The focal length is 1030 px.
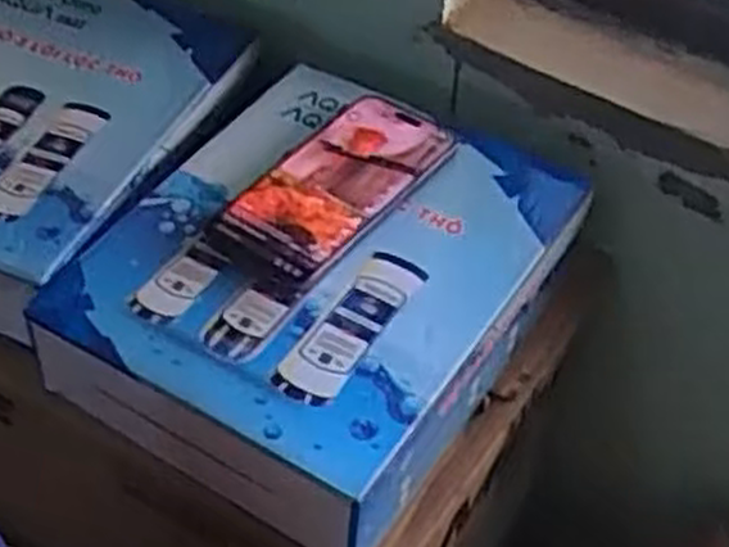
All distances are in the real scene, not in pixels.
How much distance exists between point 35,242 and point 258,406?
18.0 cm

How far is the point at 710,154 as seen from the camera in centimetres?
61.6

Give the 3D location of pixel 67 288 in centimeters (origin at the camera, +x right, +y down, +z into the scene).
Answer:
(-16.7, 0.8, 57.1)

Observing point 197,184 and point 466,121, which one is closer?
point 197,184

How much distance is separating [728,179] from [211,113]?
322 mm

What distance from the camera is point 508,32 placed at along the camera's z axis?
675 mm

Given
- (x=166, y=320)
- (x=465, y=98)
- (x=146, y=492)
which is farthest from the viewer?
(x=465, y=98)

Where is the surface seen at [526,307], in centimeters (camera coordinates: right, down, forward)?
(9.6, 2.0, 61.6)

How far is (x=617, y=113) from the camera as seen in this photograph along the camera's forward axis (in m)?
0.630

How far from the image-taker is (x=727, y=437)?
0.708 metres

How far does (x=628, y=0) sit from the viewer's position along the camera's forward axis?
0.680 meters

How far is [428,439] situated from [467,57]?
0.856ft

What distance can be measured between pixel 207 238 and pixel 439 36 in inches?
8.19

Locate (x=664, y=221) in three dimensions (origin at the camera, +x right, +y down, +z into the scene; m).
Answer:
(0.187, -0.032, 0.655)

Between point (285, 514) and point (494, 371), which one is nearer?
point (285, 514)

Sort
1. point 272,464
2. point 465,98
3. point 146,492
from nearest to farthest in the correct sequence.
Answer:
point 272,464 < point 146,492 < point 465,98

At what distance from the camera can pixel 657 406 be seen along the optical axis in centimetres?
71.7

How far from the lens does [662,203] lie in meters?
0.648

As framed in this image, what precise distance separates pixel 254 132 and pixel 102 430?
0.210 metres

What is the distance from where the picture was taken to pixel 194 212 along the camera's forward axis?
610mm

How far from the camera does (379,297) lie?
568 mm

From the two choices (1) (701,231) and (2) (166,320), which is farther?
(1) (701,231)

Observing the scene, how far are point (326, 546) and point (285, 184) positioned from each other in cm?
21.4
